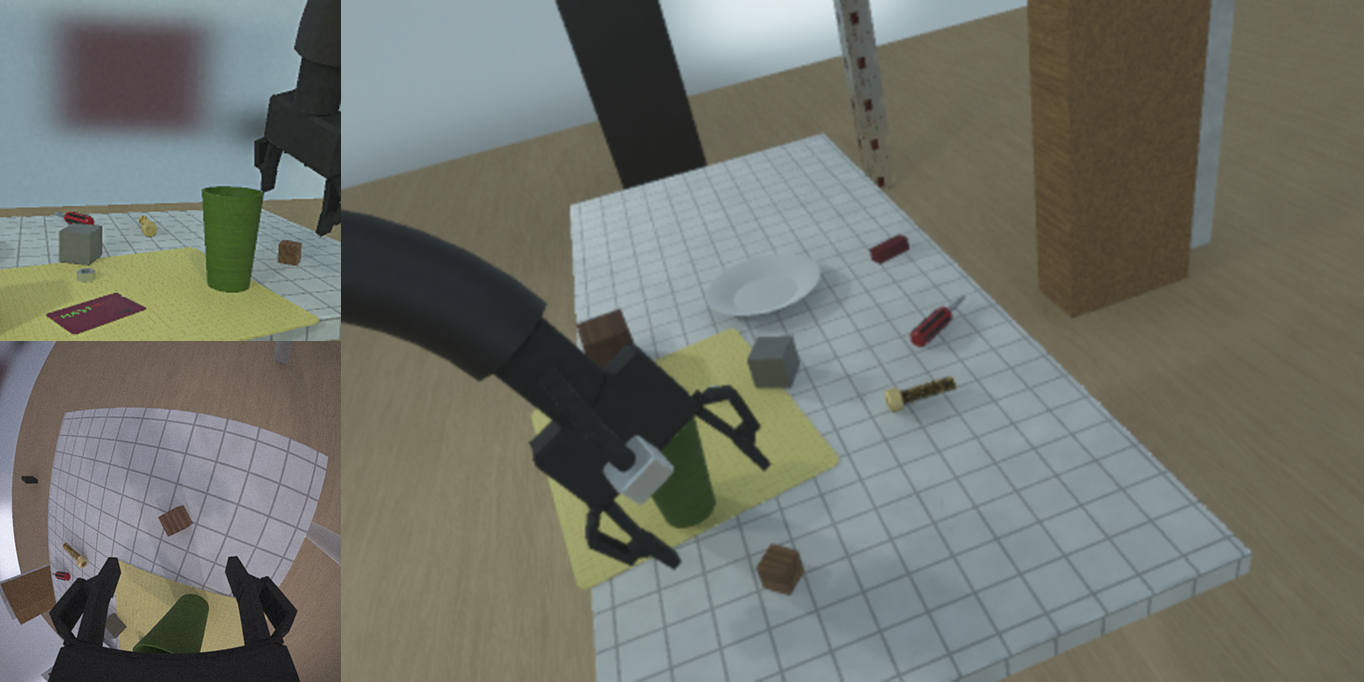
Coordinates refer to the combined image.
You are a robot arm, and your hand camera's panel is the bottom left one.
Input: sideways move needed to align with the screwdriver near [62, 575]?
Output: left by 28 cm
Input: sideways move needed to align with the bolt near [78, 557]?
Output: left by 19 cm
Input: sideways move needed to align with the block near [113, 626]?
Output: left by 12 cm
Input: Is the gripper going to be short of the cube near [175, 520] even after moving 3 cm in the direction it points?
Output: yes
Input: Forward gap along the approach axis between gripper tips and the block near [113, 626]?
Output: ~5 cm
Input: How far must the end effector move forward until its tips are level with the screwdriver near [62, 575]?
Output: ~14 cm
